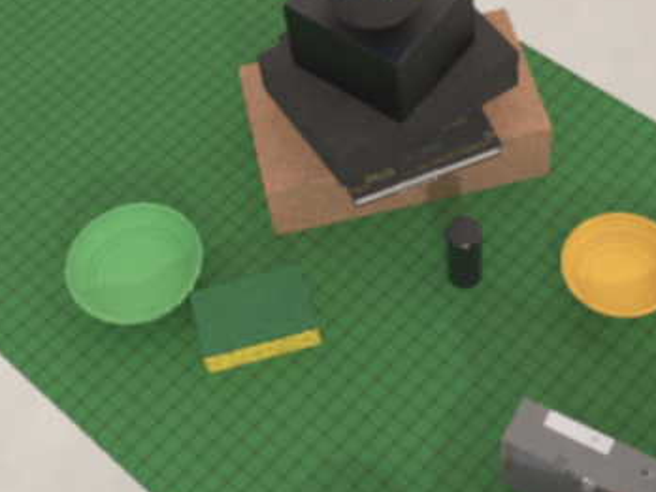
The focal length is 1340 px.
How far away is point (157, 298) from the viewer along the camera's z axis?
1.151 meters

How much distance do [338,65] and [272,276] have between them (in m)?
0.187

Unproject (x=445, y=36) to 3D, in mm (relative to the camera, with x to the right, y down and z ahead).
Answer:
(93, -165, 1051)

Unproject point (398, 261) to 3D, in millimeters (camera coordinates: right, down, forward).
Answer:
(61, 13, 1152)

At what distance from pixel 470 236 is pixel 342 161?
0.119 meters

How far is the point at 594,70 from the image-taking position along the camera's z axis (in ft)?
7.528

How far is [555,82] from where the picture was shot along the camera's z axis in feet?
4.055

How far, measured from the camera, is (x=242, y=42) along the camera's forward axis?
1.297 metres

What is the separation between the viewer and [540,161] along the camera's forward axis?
1162 millimetres

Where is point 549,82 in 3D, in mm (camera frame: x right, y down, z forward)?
(206, -152, 1236)

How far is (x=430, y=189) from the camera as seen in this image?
116.5 cm

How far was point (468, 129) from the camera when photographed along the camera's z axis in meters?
1.118

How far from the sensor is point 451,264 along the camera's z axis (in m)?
1.105

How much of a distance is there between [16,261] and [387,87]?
382 mm

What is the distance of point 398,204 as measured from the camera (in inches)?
46.24
